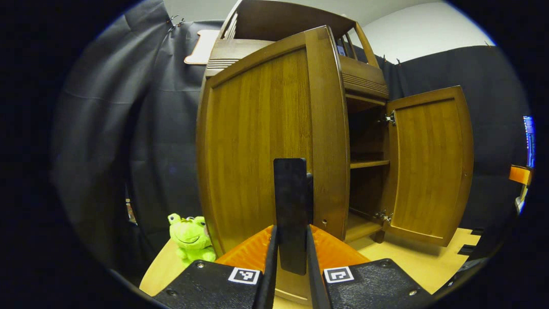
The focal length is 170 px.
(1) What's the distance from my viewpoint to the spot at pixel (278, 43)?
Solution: 6.6 inches.
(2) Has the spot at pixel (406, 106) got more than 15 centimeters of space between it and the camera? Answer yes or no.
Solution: Yes.
